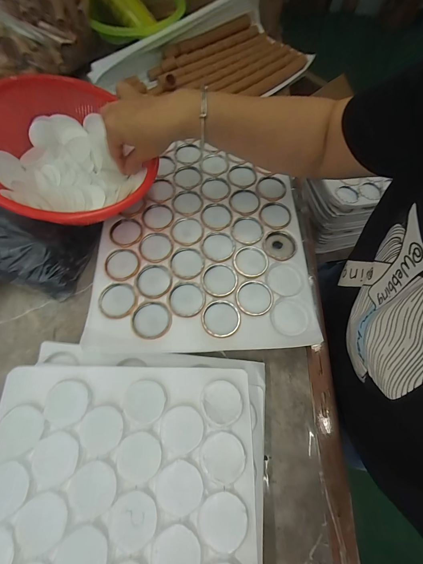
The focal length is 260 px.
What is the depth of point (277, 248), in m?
0.393
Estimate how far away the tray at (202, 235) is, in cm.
39.5
